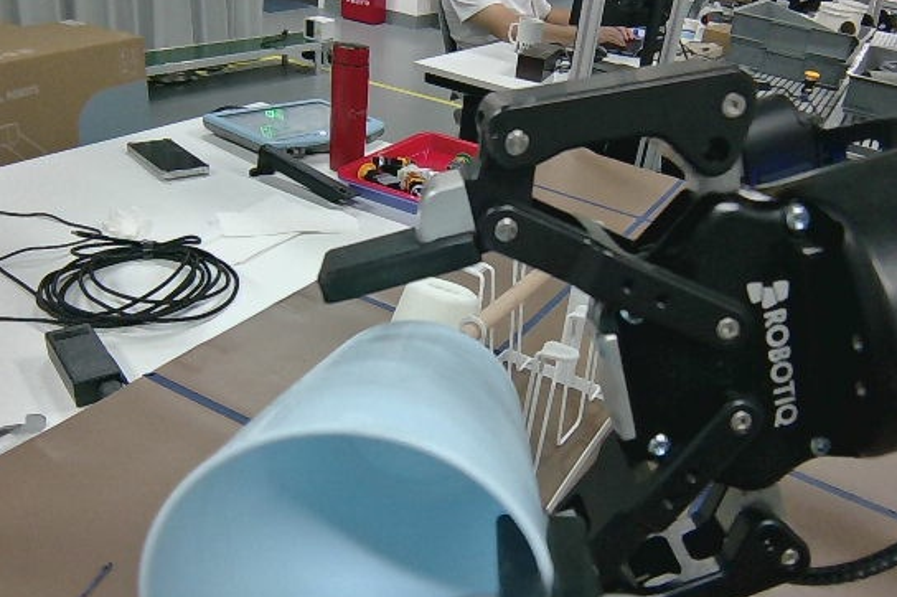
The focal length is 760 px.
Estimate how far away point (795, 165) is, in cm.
24.2
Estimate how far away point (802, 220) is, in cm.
17.7
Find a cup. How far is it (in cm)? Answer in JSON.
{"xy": [343, 515], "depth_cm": 18.8}
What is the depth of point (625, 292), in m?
0.175
